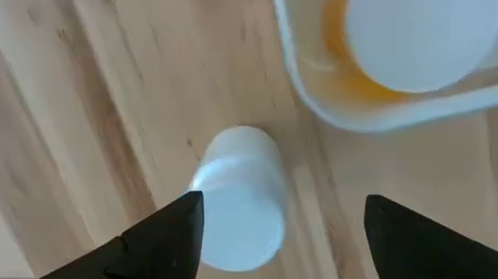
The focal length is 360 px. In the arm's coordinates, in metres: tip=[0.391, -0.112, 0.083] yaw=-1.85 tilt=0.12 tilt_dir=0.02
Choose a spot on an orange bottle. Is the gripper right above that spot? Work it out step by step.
Orange bottle: at (421, 21)
Going straight down, the gripper lands at: (287, 189)
Offset right in the image ≈ 0.038 m
Offset up in the image ≈ 0.057 m
Image right, in the arm's axes = (cos(yaw), sin(yaw)) = (cos(-1.85), sin(-1.85)) = (-0.276, -0.961)
Image up, in the arm's axes = (-sin(yaw), cos(yaw)) = (0.961, -0.276)
Move = offset right × image right + offset up × image up = 0.038 × (-0.276, -0.961) + 0.057 × (0.961, -0.276) = (0.044, -0.052) m
New position = tip + move = (0.391, -0.112) + (0.044, -0.052) = (0.435, -0.164) m
Distance to move = √(0.044² + (-0.052)²) = 0.068 m
Lined up (within 0.02 m)? 0.068 ≥ 0.02, so no
